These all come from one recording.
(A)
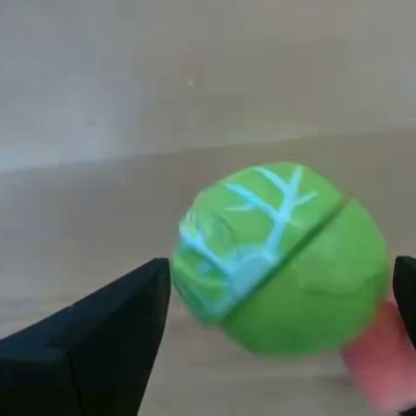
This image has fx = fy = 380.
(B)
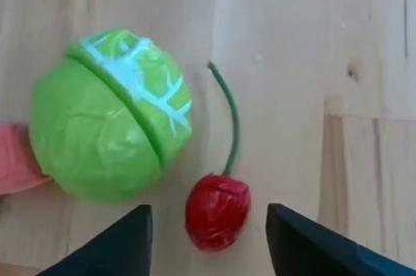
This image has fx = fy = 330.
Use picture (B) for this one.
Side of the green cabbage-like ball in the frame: left.
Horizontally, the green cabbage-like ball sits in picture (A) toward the right.
